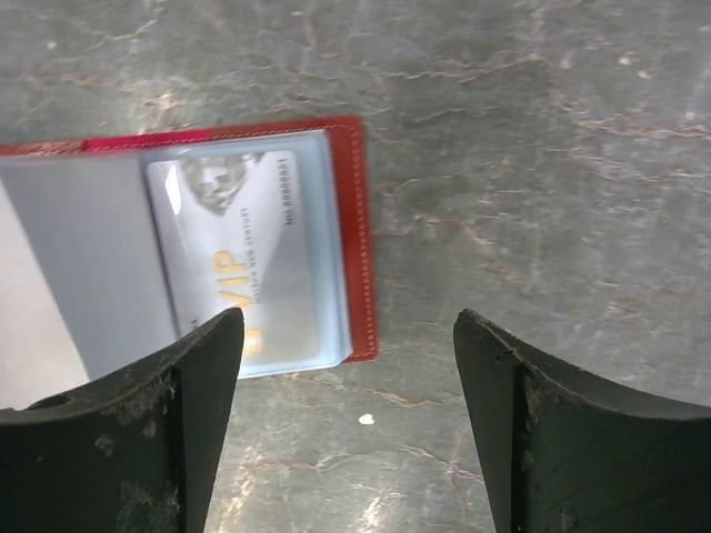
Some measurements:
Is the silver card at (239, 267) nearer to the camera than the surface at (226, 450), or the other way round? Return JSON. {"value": "silver card at (239, 267)"}
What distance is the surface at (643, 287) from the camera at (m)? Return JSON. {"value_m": 0.209}
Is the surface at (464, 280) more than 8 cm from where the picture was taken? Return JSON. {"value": true}
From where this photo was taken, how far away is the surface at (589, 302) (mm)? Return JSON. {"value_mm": 208}
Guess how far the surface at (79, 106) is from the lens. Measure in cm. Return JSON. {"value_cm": 15.8}
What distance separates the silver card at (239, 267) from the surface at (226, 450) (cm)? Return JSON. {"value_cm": 9.8}
